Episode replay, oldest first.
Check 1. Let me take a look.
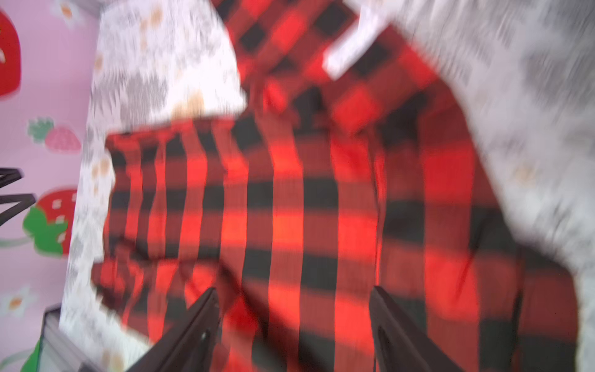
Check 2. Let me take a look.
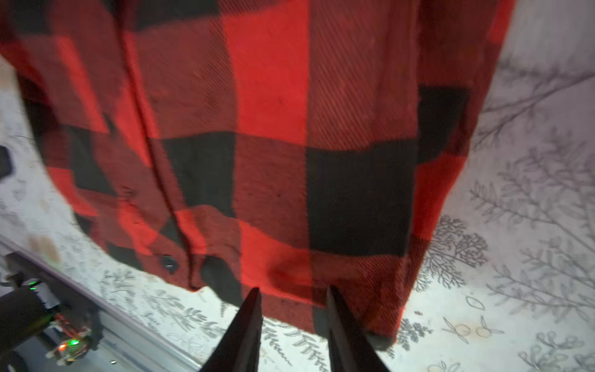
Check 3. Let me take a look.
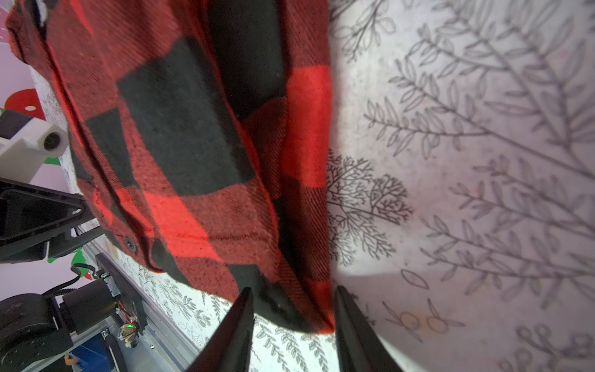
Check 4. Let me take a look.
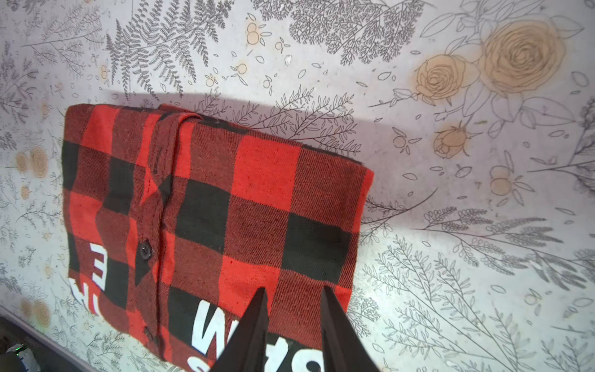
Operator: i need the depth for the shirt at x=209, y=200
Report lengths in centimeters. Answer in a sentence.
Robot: The camera sees the shirt at x=209, y=200 at a depth of 14.7 centimeters.
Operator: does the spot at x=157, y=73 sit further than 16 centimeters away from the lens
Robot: yes
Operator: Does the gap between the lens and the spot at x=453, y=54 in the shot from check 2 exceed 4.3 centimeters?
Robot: yes
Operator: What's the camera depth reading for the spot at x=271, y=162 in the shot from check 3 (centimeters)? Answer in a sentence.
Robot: Relative to the camera, the spot at x=271, y=162 in the shot from check 3 sits at a depth of 7.9 centimeters.
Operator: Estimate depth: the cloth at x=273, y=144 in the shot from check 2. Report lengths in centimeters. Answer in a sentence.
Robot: The camera's distance to the cloth at x=273, y=144 in the shot from check 2 comes out to 8.0 centimeters.
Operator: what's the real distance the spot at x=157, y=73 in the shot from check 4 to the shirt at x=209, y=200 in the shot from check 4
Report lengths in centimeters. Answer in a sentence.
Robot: The estimated distance from the shirt at x=209, y=200 in the shot from check 4 to the spot at x=157, y=73 in the shot from check 4 is 14.6 centimeters.
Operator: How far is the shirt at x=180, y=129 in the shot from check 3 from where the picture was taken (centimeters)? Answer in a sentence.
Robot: The shirt at x=180, y=129 in the shot from check 3 lies at roughly 6.8 centimeters from the camera.
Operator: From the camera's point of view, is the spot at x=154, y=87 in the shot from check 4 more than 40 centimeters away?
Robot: no
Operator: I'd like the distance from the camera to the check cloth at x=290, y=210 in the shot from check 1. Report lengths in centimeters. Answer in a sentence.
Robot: By my estimate, the check cloth at x=290, y=210 in the shot from check 1 is 24.9 centimeters from the camera.
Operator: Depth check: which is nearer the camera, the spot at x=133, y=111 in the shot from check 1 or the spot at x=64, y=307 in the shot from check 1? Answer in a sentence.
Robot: Depth-wise, of the spot at x=133, y=111 in the shot from check 1 and the spot at x=64, y=307 in the shot from check 1, the nearer is the spot at x=133, y=111 in the shot from check 1.
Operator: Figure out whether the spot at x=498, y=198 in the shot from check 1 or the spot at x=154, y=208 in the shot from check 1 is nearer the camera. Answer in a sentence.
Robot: Of the spot at x=154, y=208 in the shot from check 1 and the spot at x=498, y=198 in the shot from check 1, nearest the camera position is the spot at x=498, y=198 in the shot from check 1.
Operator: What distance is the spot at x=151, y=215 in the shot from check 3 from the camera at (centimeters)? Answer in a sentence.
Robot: By my estimate, the spot at x=151, y=215 in the shot from check 3 is 11.2 centimeters from the camera.
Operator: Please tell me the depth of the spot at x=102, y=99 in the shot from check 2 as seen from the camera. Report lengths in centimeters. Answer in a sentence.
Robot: The depth of the spot at x=102, y=99 in the shot from check 2 is 9.3 centimeters.
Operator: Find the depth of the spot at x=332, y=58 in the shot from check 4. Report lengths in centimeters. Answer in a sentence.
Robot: In camera coordinates, the spot at x=332, y=58 in the shot from check 4 has a depth of 15.4 centimeters.
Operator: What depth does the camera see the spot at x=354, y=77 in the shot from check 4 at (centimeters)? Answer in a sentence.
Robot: The camera sees the spot at x=354, y=77 in the shot from check 4 at a depth of 15.1 centimeters.
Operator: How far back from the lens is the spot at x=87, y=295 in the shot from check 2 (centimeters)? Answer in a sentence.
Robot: The camera is separated from the spot at x=87, y=295 in the shot from check 2 by 26.9 centimeters.
